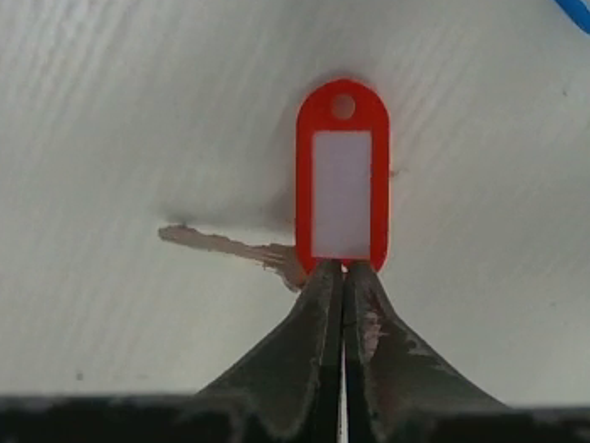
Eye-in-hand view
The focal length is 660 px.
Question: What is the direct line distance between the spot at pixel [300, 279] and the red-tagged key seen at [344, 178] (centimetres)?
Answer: 3.5 cm

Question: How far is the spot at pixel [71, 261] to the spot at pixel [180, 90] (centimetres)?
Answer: 5.6 cm

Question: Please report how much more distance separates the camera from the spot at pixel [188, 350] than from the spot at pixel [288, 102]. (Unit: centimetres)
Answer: 3.8 cm

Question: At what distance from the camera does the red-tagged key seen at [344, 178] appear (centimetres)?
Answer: 15.5 cm

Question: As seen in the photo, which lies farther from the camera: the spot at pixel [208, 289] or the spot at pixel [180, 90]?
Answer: The spot at pixel [208, 289]

